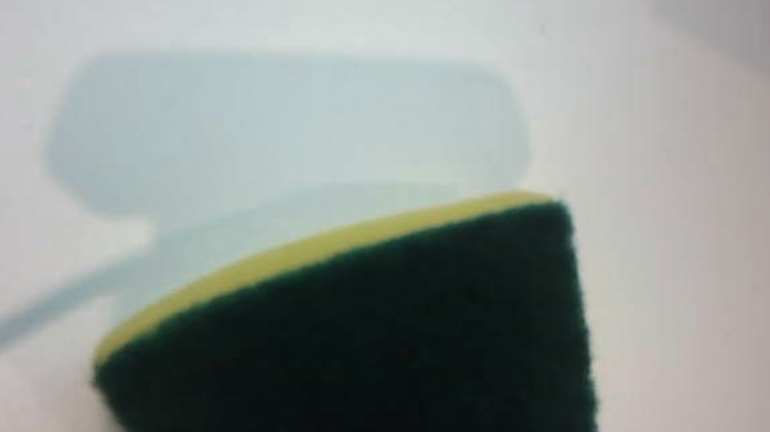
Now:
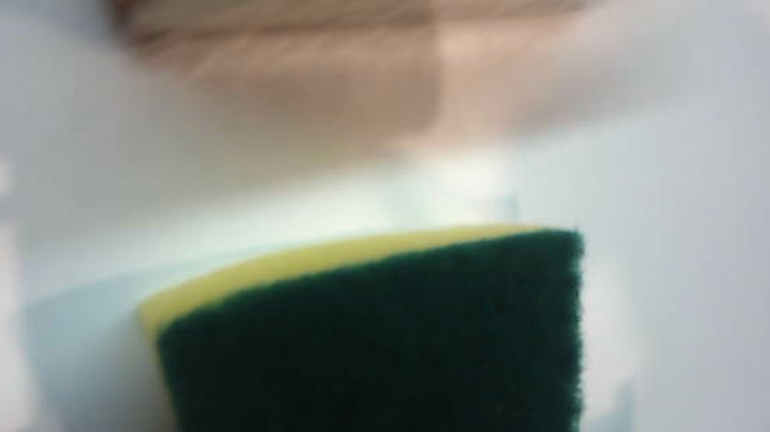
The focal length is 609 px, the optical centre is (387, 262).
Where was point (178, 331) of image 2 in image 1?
on the gripper
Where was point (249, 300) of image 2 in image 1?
moved
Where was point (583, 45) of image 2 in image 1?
out of view
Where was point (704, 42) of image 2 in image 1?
out of view
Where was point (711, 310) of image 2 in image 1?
out of view
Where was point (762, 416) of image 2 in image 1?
out of view
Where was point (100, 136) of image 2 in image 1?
out of view
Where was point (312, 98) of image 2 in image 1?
out of view
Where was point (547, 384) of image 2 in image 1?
on the gripper
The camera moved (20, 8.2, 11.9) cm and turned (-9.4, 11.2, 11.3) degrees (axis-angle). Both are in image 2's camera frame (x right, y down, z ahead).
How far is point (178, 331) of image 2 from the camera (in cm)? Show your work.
Match in image 1: it moves with the camera, so can't triangulate
Depth by eye ≈ 8.2 cm
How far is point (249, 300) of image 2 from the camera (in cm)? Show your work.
Match in image 1: it moved, so can't triangulate
Depth by eye ≈ 8.0 cm
